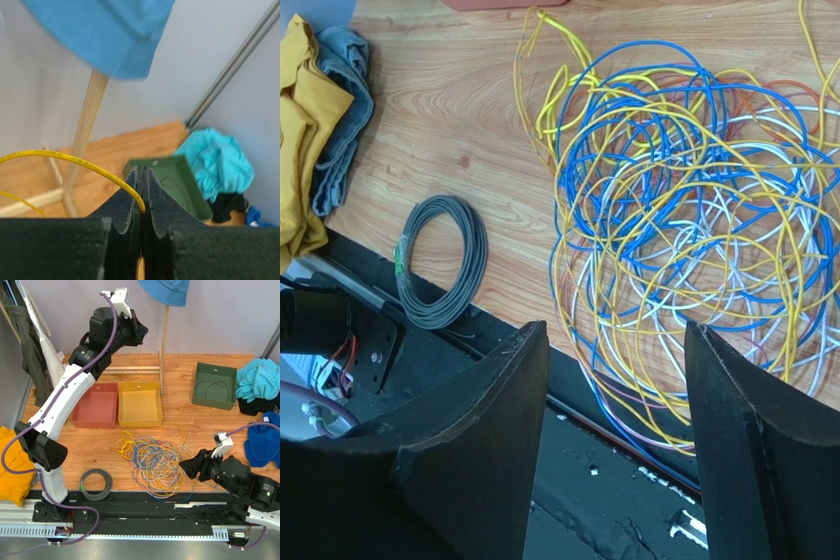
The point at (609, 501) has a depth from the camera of 31.3 cm.
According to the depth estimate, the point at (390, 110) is 58.8 cm from the camera.
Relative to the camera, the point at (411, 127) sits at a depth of 54.9 cm.
